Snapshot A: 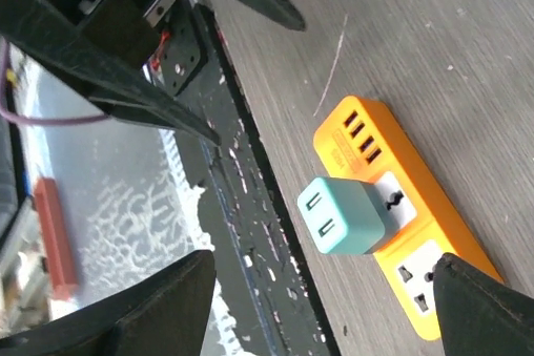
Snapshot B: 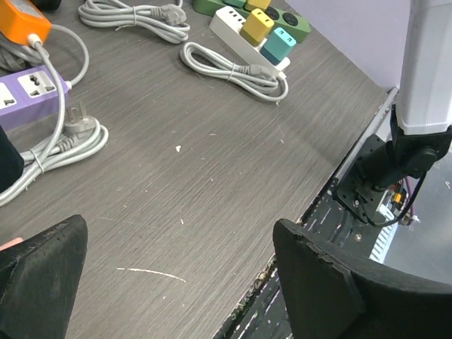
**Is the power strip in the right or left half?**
left

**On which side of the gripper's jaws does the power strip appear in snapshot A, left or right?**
right

